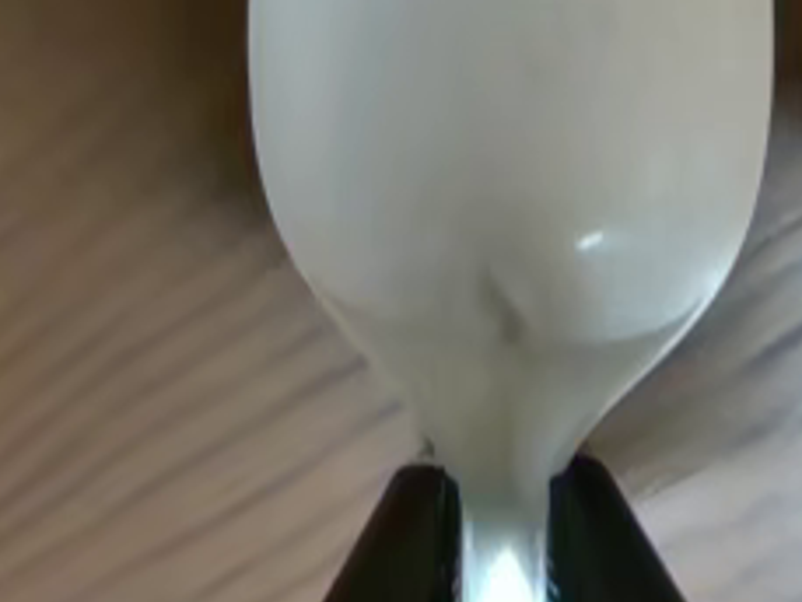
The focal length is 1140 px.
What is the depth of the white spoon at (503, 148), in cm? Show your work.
Actual span: about 3.9 cm
Edges: (257, 148), (765, 148)
Span in pixels = 765 - 257 = 508 px
Distance from the camera = focal length * actual span / span in pixels = 1140 * 3.9 / 508 = 8.8 cm
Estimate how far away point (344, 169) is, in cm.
8.8
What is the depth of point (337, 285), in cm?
9.2
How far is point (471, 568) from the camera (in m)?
0.098
